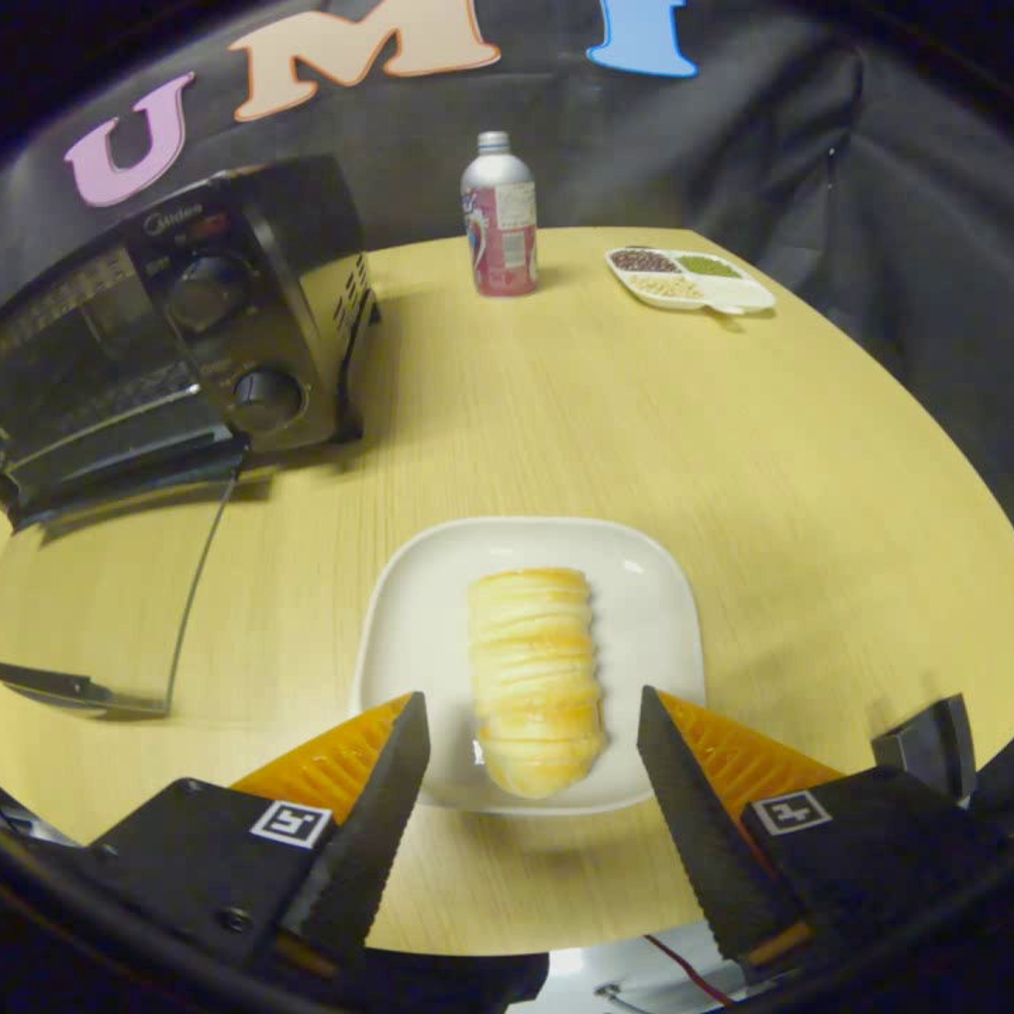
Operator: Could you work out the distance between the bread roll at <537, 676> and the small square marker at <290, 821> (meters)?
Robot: 0.114 meters.
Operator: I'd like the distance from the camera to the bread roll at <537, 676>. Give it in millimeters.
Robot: 164 millimeters.
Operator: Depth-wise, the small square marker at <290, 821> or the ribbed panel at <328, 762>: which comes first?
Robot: The small square marker.
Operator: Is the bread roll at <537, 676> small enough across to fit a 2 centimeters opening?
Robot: No.
